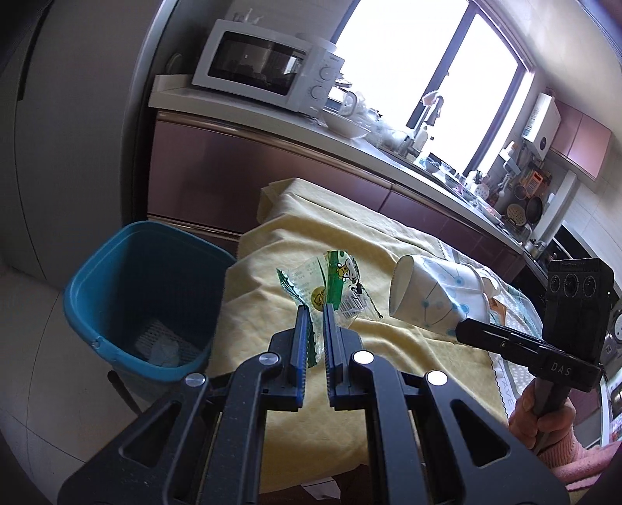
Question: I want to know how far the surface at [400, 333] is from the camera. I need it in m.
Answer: 0.243

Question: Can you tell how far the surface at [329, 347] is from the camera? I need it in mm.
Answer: 87

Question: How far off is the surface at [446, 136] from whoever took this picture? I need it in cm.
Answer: 135.6

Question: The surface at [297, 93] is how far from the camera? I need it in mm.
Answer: 641

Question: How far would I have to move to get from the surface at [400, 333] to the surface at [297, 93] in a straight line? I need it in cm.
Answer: 72.8

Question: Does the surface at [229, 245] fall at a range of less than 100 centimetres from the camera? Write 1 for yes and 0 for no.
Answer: 1

